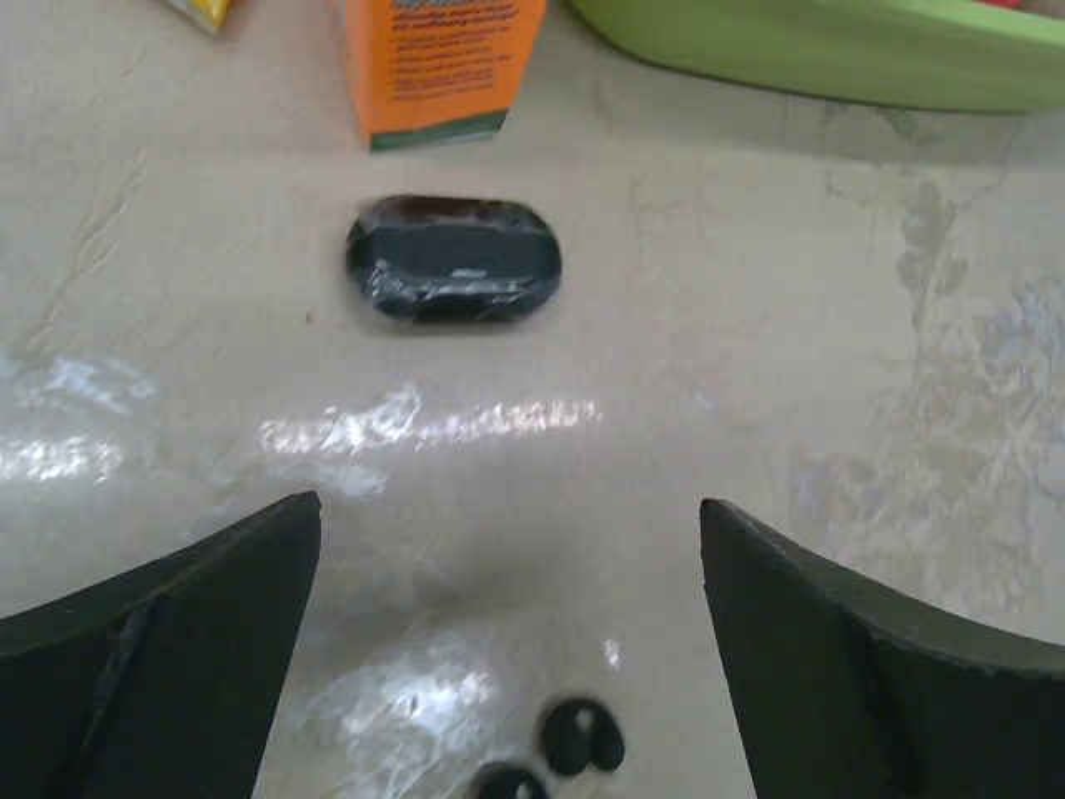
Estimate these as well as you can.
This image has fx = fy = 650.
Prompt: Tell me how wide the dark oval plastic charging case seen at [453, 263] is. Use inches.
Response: about 1.5 inches

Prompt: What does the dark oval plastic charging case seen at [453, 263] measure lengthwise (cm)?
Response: about 6.4 centimeters

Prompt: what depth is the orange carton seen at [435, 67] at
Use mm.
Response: about 171 millimeters

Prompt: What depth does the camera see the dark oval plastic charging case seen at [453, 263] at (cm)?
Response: about 18.7 centimeters

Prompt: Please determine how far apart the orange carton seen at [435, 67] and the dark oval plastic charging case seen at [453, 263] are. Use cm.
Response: about 5.2 centimeters

